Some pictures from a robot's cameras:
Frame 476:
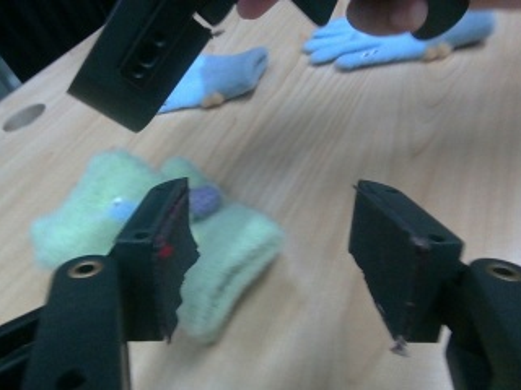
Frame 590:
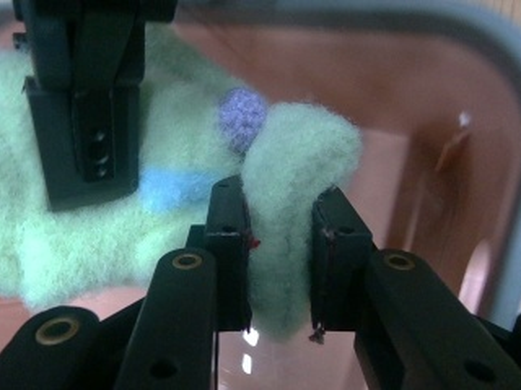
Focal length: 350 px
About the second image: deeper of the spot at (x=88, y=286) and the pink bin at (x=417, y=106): The pink bin at (x=417, y=106)
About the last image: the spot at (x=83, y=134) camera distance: 0.09 m
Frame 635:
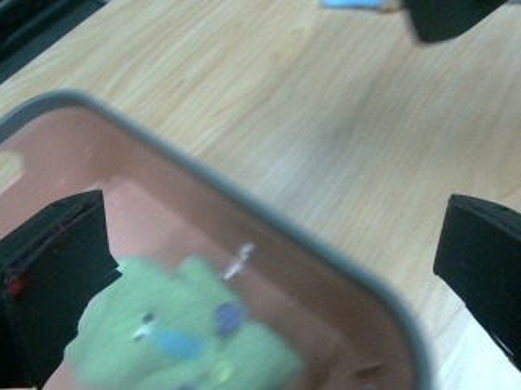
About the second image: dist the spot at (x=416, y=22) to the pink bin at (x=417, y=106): 0.05 m
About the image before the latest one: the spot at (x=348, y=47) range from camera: 0.11 m
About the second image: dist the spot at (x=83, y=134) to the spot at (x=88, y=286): 0.05 m
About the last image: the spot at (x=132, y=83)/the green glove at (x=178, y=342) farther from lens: The spot at (x=132, y=83)
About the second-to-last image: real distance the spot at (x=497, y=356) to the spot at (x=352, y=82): 0.11 m
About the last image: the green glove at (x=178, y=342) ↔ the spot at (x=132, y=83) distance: 0.27 m
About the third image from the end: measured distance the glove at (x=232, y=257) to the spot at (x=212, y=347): 0.04 m
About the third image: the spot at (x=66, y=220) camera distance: 0.07 m
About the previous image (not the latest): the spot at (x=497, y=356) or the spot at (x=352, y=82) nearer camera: The spot at (x=497, y=356)
